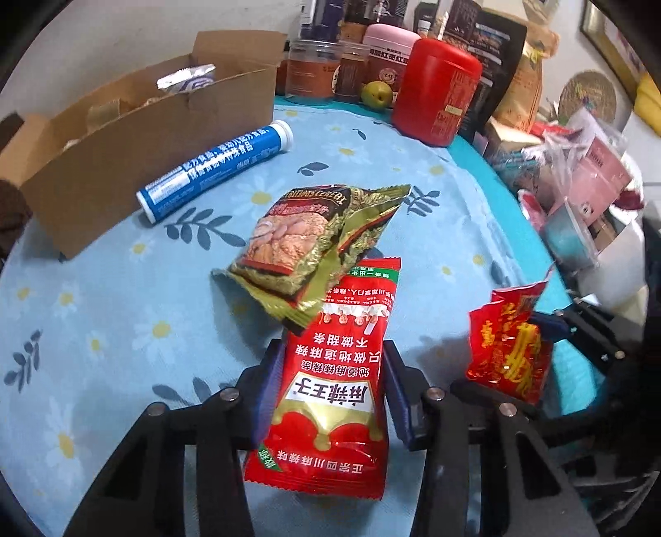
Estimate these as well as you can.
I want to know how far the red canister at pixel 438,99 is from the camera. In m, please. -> 0.238 metres
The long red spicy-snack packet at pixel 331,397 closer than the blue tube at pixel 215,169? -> yes
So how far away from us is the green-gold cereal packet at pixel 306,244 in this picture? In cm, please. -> 10.4 centimetres
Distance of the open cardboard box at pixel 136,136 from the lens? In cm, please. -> 11.5 centimetres
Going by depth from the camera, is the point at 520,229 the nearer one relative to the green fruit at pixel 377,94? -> yes
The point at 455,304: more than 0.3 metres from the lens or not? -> no
